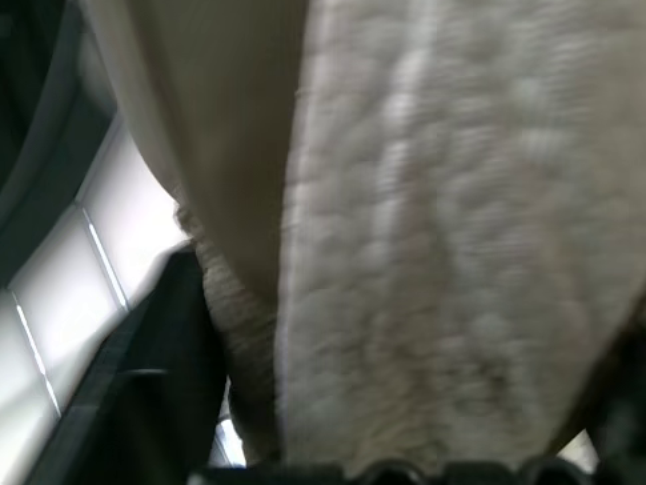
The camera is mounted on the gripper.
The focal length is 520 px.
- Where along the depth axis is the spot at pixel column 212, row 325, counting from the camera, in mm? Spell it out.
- Seventy-five millimetres.
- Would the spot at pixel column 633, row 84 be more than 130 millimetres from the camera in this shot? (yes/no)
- No.
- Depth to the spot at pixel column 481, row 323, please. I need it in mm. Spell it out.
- Sixty-two millimetres.
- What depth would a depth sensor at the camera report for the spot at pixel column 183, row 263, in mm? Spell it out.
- Eighty millimetres.
